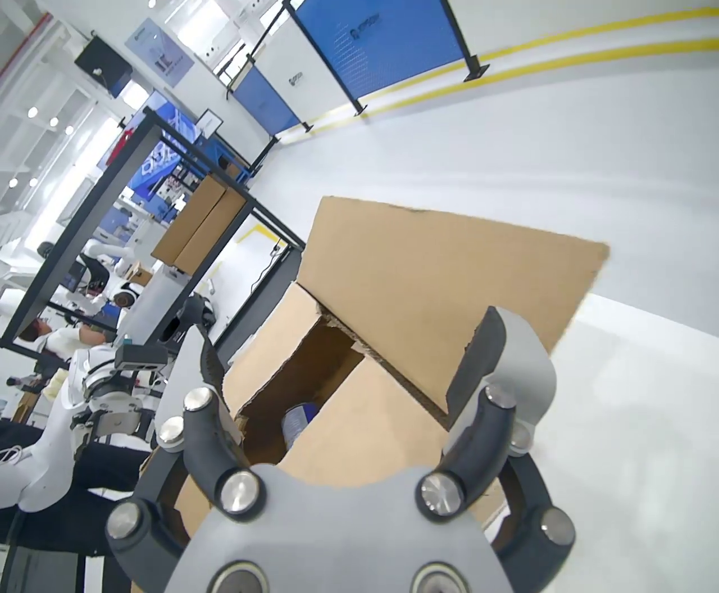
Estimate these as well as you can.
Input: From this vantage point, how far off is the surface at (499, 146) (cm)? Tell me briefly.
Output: The surface at (499, 146) sits 132.8 cm from the camera.
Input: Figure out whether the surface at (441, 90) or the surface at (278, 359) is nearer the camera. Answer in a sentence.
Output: In the depth comparison of the surface at (278, 359) and the surface at (441, 90), the closer one is the surface at (278, 359).
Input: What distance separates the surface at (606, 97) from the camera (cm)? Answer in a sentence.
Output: The picture puts the surface at (606, 97) at a depth of 107.9 cm.
